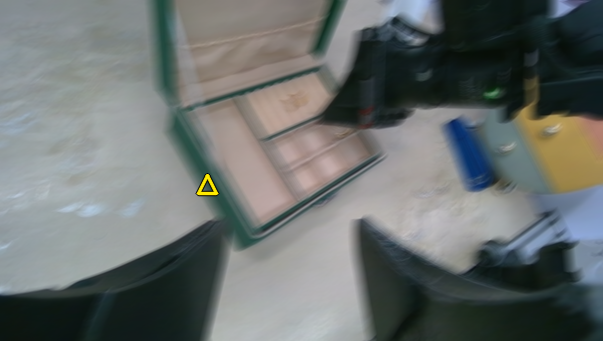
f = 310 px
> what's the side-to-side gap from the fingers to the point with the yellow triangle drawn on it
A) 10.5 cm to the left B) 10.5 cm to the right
A
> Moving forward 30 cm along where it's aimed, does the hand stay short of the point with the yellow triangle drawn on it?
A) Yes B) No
B
